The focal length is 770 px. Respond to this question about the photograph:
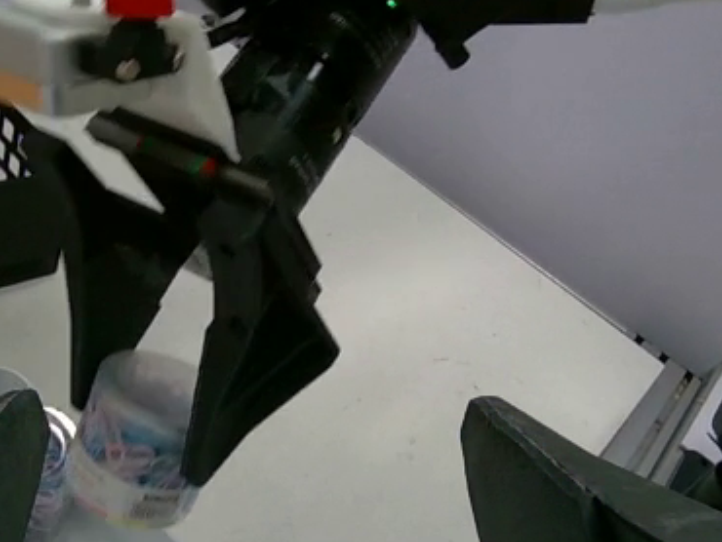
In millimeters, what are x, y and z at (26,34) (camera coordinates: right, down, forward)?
(-86, -61, 193)

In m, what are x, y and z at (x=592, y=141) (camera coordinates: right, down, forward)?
(0.237, -0.133, 0.831)

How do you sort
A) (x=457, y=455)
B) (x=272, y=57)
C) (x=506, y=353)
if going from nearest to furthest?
(x=272, y=57) → (x=457, y=455) → (x=506, y=353)

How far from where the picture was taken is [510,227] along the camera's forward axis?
2.959 feet

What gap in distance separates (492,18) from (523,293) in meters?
0.519

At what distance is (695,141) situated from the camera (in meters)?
0.781

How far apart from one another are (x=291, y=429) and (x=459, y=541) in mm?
131

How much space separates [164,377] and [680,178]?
0.638m

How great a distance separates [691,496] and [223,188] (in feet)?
1.588

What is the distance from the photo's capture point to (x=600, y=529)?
87 millimetres

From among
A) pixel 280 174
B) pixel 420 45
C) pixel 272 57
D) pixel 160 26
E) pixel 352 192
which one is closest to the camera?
pixel 160 26

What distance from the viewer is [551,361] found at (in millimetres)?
704

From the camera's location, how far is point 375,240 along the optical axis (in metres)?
0.740

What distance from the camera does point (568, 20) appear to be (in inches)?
11.49

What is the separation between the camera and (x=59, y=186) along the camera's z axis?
27.2cm

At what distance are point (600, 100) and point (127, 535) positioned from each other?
643mm

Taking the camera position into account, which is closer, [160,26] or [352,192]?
[160,26]

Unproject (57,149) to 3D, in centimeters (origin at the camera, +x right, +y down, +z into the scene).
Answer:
(-10.7, -4.3, 26.5)

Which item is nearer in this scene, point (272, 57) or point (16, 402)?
point (16, 402)

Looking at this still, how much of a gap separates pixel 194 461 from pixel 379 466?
250 mm

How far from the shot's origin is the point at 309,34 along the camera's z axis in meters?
0.287

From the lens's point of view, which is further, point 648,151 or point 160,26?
point 648,151

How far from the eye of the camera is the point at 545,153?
0.858m
